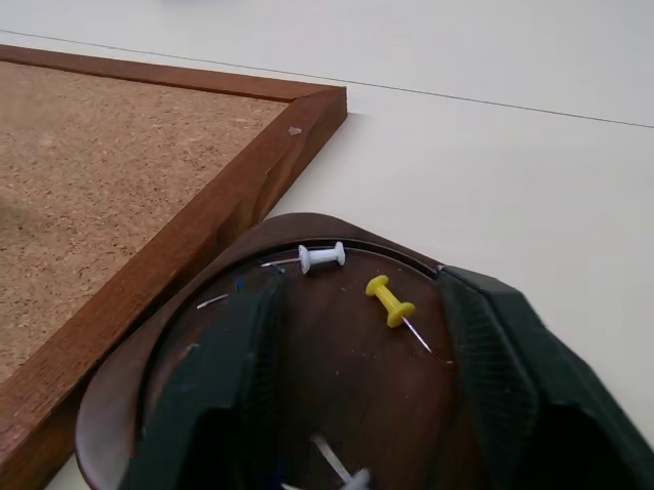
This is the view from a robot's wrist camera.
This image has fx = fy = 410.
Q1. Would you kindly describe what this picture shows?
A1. A dark gripper reaches over a round brown wooden dish holding a few push pins, beside a framed cork board on a white surface.

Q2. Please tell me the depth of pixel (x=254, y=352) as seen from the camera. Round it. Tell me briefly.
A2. Approximately 3 inches.

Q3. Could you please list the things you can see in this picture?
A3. I can see a wood-framed cork board, a dark wooden dish, several push pins, and the dark jaws of a gripper, all on or above a white surface.

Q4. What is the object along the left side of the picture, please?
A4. It is a cork board with a reddish-brown wooden frame.

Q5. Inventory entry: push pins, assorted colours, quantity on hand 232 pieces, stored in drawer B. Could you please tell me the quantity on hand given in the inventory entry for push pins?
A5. The entry gives a quantity on hand of 232 pieces.

